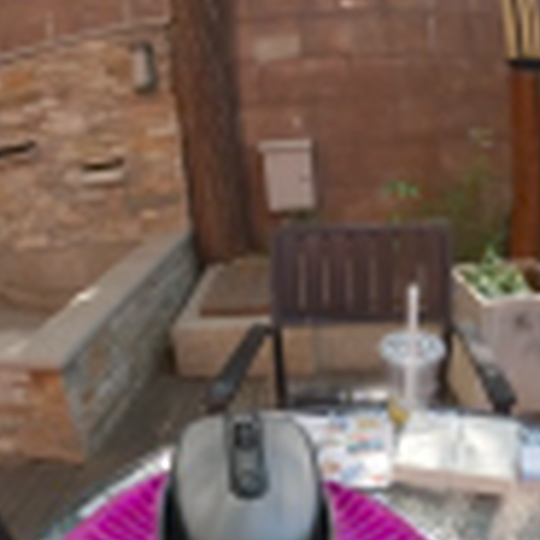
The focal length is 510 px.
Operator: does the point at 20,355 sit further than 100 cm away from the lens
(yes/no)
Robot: yes
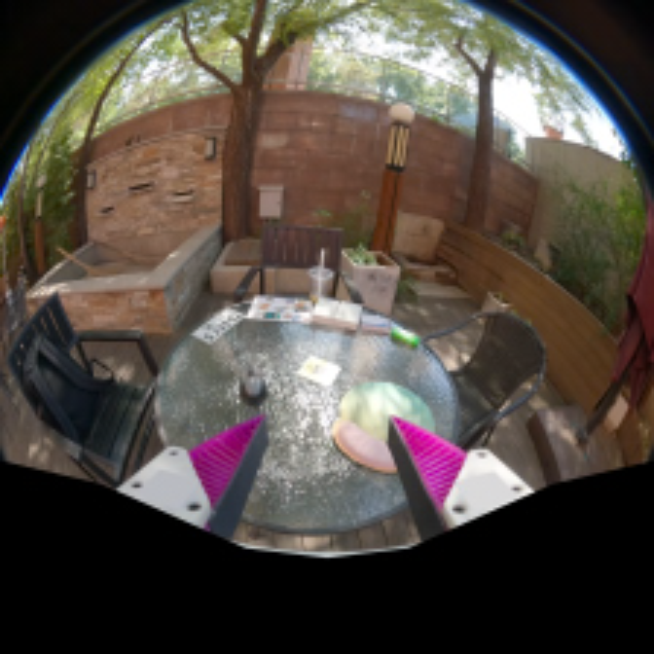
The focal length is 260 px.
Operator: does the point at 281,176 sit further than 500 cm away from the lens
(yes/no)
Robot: no
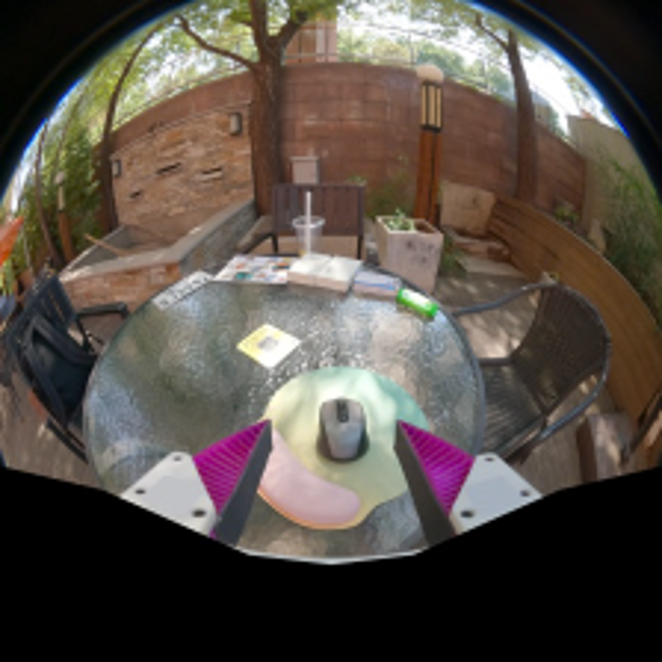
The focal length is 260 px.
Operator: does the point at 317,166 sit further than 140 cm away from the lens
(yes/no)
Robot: yes
